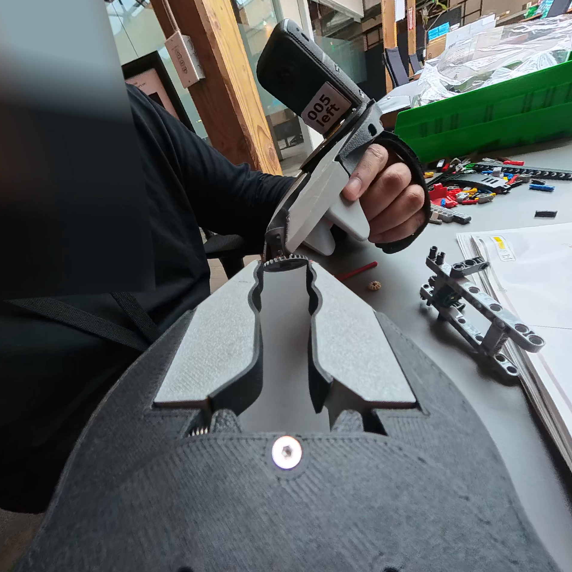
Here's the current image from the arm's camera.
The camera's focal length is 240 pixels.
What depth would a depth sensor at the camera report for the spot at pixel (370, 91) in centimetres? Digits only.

470.7

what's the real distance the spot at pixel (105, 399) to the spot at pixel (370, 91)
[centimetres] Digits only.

623.5

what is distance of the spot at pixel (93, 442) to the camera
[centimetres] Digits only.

5.5

